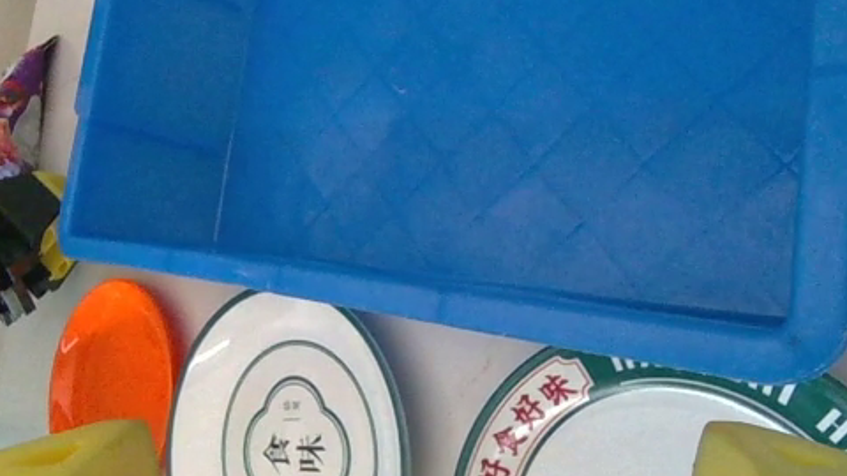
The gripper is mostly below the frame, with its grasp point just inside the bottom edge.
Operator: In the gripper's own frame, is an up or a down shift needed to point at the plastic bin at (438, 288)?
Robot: Down.
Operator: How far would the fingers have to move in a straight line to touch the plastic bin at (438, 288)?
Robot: 12.4 centimetres.
